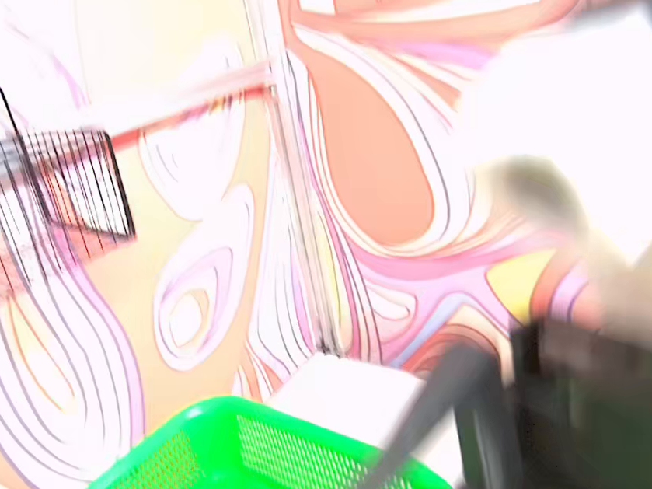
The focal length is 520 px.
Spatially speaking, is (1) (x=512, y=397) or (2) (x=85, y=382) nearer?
(1) (x=512, y=397)

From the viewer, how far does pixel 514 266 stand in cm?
72.7

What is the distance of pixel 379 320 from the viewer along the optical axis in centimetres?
89.2

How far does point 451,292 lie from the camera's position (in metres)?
0.795

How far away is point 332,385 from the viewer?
817 millimetres

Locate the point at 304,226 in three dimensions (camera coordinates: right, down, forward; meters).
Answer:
(-0.043, -0.025, 0.887)

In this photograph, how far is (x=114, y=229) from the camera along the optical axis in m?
0.611

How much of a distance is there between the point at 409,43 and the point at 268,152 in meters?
0.259

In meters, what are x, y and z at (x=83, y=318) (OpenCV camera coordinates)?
(-0.291, 0.083, 0.584)

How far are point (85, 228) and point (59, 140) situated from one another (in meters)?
0.102

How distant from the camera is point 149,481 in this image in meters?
0.592

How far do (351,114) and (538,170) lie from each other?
2.242ft

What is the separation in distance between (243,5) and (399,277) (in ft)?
1.452

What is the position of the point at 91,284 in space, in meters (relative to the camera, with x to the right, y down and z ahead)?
(-0.284, 0.045, 0.593)

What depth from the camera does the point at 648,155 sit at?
0.097 metres

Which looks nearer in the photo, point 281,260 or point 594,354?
point 594,354

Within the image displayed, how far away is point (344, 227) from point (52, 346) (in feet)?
1.559

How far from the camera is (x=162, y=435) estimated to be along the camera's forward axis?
2.027 feet

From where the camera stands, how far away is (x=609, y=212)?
0.346ft

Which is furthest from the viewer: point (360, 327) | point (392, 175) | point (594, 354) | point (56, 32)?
point (360, 327)

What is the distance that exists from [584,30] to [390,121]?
0.654 m

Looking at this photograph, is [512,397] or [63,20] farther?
[63,20]

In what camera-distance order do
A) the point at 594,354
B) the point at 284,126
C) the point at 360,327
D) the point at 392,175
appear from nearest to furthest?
the point at 594,354
the point at 392,175
the point at 284,126
the point at 360,327
